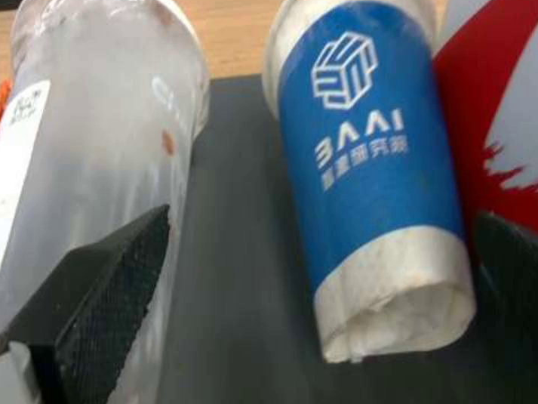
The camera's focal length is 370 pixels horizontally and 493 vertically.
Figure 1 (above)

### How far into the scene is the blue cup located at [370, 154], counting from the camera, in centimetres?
12.6 cm.

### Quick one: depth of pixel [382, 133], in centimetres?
12.8 cm.

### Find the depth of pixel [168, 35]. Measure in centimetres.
16.8 cm.

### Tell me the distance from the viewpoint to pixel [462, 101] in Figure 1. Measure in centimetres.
14.8 cm.

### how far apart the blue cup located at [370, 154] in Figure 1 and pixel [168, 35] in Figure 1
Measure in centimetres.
10.1 cm.

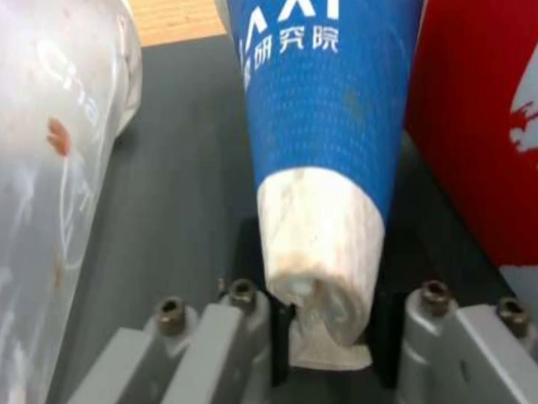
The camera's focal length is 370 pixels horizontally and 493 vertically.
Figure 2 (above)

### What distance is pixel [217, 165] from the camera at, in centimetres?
16.7 cm.

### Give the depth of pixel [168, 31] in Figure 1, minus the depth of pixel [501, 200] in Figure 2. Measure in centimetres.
5.9 cm.

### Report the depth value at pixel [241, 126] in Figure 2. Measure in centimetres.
18.0 cm.

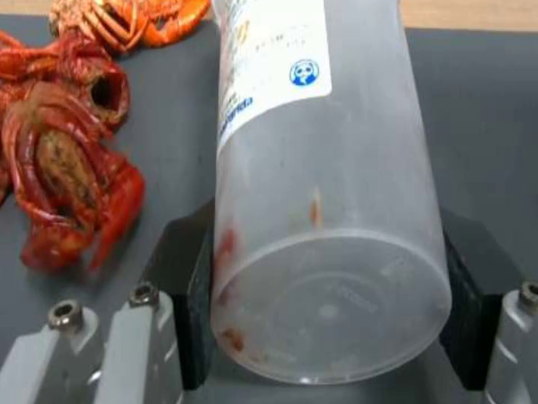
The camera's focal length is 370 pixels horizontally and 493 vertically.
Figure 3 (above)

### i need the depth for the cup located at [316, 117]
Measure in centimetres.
9.0 cm.

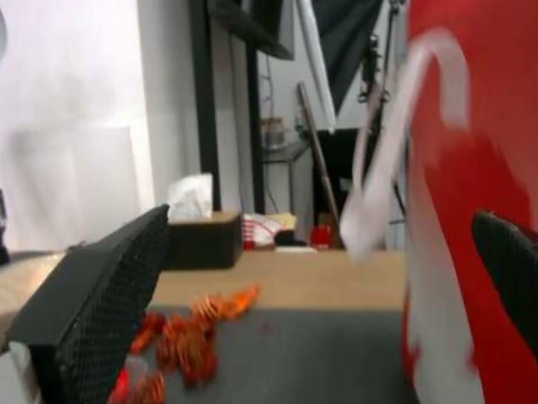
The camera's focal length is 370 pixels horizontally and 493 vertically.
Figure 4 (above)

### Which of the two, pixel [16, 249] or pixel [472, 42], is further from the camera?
Pixel [16, 249].

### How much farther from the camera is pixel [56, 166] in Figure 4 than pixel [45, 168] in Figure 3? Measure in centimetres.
76.4 cm.

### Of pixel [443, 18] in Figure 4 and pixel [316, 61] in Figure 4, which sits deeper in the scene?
Pixel [316, 61] in Figure 4.

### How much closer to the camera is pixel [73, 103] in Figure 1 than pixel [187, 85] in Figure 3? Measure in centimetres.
7.9 cm.

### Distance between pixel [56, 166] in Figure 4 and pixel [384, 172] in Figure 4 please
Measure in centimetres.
90.8 cm.

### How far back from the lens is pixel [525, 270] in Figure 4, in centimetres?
9.0 cm.

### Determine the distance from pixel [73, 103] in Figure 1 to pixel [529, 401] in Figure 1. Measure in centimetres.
18.8 cm.

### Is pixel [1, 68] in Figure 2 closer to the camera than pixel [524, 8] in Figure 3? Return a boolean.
True

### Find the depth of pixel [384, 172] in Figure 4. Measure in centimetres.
20.2 cm.

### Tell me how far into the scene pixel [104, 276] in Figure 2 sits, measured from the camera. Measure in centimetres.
13.7 cm.

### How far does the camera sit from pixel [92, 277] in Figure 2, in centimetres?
13.7 cm.

